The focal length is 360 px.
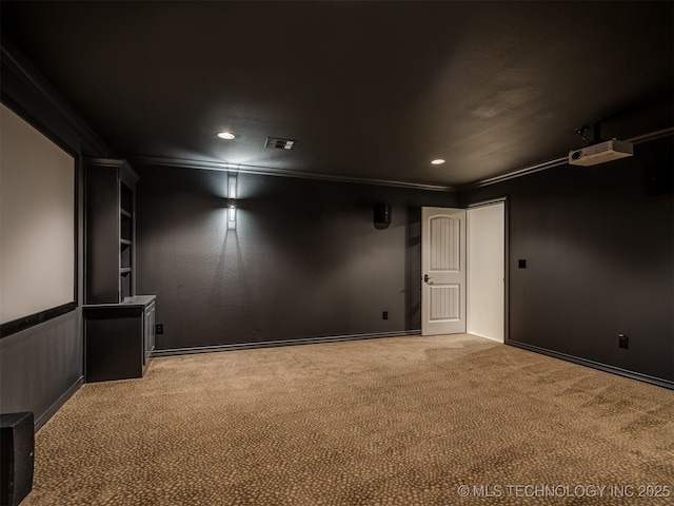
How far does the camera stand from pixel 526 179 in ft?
16.3

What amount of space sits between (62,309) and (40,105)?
1589 mm

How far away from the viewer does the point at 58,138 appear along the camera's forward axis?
2898 millimetres

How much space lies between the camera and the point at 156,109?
301 centimetres

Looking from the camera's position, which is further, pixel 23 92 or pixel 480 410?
pixel 480 410

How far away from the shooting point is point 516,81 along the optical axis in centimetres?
251

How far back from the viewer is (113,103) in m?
2.92

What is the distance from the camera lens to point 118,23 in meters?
1.91

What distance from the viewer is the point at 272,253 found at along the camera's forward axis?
507cm

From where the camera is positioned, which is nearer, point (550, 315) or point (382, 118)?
point (382, 118)

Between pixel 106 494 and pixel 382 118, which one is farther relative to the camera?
pixel 382 118

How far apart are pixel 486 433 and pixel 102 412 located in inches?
116

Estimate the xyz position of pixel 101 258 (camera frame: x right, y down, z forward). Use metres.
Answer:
(-2.36, 0.06, 3.58)

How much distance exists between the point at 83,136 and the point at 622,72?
177 inches

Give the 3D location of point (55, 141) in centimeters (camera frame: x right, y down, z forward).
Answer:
(-223, -88, 283)

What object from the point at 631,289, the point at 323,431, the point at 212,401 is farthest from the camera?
the point at 631,289

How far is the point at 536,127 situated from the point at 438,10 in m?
2.11

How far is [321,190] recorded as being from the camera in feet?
17.6

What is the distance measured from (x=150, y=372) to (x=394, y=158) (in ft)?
12.3

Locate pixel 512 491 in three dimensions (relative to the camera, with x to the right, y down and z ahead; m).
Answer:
(0.93, 1.27, 1.90)

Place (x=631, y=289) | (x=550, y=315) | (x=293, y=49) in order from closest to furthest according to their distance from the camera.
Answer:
(x=293, y=49) → (x=631, y=289) → (x=550, y=315)

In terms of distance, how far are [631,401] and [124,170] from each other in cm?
535

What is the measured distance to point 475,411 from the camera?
9.50 feet
